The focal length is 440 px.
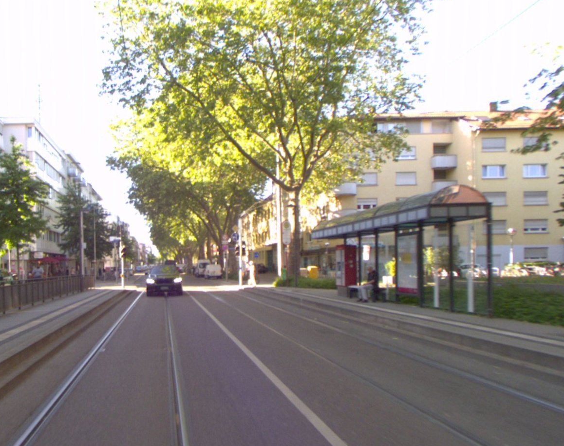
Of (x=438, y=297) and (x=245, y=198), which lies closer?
(x=438, y=297)

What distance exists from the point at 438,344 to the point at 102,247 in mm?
52600

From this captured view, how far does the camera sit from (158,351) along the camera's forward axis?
8.32 meters

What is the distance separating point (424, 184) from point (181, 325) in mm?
44229

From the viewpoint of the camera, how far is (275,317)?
14.4 meters

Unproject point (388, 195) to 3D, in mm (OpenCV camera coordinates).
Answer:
(10098, -2633, 51394)

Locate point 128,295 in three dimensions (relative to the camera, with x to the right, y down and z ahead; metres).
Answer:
(-8.24, 3.82, 22.32)

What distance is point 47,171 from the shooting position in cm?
4733

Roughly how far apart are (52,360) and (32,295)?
8.21 metres

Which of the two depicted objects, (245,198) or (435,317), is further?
(245,198)

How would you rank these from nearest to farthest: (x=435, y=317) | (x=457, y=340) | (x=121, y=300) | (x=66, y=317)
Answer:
1. (x=457, y=340)
2. (x=66, y=317)
3. (x=435, y=317)
4. (x=121, y=300)

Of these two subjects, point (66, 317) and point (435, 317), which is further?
point (435, 317)

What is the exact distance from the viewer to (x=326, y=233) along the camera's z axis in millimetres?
16920

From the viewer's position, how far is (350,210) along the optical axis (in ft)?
160

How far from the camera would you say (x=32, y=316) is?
37.4ft

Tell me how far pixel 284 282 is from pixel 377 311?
13679mm

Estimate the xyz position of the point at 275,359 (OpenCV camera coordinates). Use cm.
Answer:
(-18, 241, 788)

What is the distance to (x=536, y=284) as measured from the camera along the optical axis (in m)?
22.2

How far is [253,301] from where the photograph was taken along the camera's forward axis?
2037 cm

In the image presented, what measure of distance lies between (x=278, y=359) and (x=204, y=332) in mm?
3521

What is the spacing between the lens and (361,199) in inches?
1997

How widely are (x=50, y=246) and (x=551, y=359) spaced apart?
50.5m

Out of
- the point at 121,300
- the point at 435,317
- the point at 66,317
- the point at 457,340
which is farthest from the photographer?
the point at 121,300
